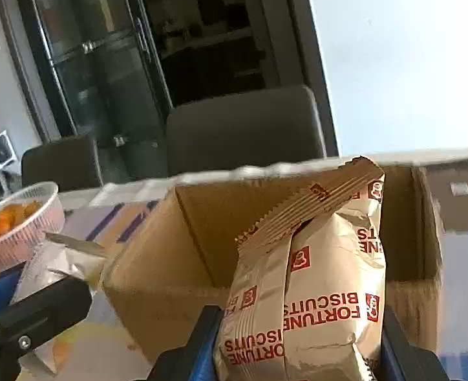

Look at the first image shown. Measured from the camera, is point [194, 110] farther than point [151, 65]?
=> No.
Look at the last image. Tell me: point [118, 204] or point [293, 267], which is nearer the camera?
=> Point [293, 267].
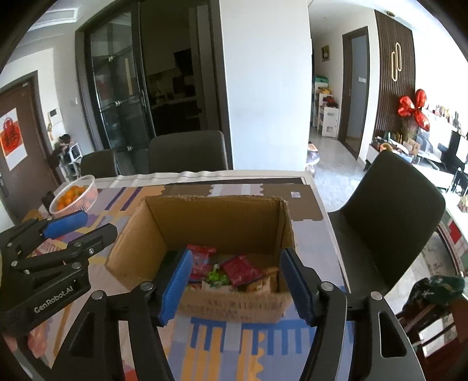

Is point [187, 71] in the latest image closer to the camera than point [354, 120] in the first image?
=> No.
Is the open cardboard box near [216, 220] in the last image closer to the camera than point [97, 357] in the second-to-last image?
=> Yes.
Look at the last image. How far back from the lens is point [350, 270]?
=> 52.7 cm.
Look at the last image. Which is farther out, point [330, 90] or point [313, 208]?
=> Point [330, 90].
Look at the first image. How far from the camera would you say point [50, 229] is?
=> 73.9 cm.
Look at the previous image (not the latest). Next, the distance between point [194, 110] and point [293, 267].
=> 85.4 cm.
